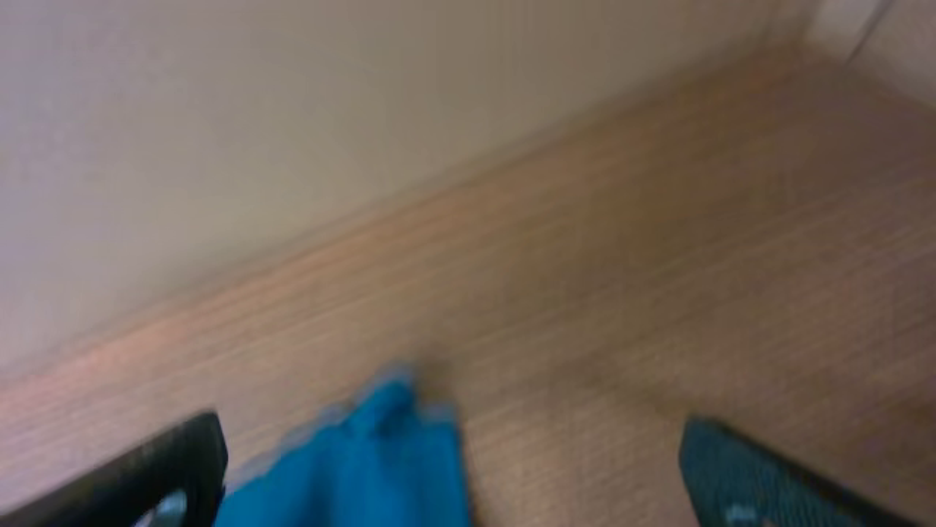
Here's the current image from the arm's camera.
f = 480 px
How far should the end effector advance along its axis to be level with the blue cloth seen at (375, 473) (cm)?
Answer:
Approx. 6.5 cm
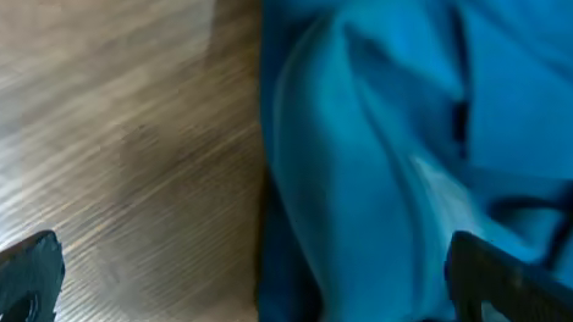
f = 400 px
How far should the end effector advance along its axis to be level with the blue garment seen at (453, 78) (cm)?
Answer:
Approx. 12.5 cm
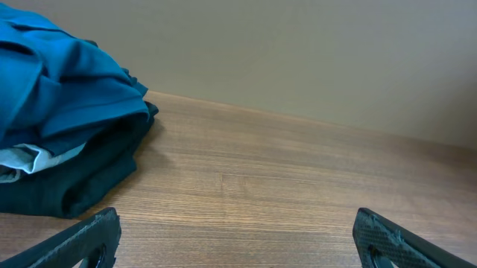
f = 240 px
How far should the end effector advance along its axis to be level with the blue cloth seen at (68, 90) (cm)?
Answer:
Approx. 17.1 cm
